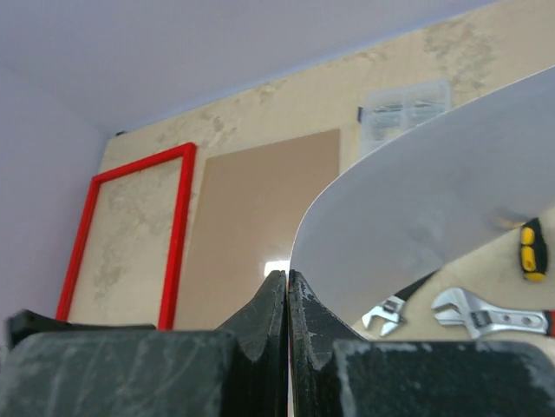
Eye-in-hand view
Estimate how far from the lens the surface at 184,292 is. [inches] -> 27.8 in.
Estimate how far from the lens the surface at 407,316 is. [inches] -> 19.6 in.
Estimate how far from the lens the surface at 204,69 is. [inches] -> 32.7 in.
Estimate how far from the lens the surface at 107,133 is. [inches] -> 42.5 in.
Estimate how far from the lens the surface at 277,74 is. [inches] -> 32.2 in.
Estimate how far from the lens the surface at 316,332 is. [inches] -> 3.2 in.
